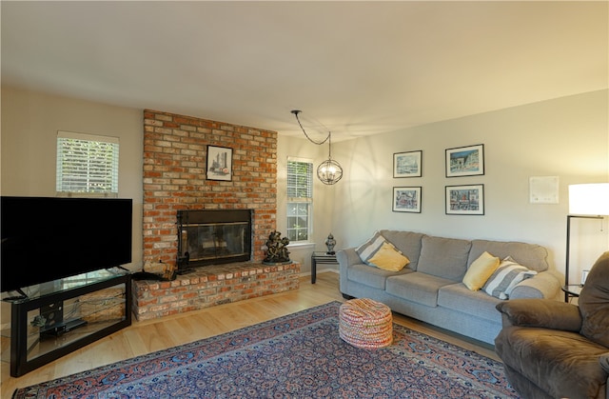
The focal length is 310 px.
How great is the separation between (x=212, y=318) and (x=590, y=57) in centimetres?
423

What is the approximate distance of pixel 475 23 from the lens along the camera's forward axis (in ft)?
6.26

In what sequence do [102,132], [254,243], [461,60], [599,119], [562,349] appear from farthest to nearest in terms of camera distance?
[254,243]
[102,132]
[599,119]
[461,60]
[562,349]

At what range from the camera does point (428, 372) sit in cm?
249

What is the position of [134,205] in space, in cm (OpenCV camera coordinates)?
(-210, 7, 384)

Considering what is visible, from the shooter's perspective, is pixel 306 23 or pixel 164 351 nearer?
pixel 306 23

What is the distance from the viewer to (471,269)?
3.34m

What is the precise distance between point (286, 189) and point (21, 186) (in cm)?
343

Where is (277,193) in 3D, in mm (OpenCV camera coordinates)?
(-462, -97, 5285)

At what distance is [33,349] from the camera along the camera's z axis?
2.62 meters

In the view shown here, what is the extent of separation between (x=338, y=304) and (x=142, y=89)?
3371mm

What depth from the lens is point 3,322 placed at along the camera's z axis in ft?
10.3

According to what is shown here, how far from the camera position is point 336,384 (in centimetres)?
232

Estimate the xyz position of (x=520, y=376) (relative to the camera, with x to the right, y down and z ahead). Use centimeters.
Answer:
(143, 117, 205)

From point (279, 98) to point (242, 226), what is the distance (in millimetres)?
2139

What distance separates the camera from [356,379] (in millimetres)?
2387

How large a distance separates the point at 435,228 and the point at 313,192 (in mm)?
2243

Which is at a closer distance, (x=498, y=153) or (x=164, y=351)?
(x=164, y=351)

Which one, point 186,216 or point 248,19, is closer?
point 248,19

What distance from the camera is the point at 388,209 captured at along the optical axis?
4.96 meters

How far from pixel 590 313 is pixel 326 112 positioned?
306 centimetres

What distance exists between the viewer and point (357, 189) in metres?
5.48

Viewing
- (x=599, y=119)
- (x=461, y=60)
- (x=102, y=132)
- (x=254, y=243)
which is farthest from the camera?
(x=254, y=243)
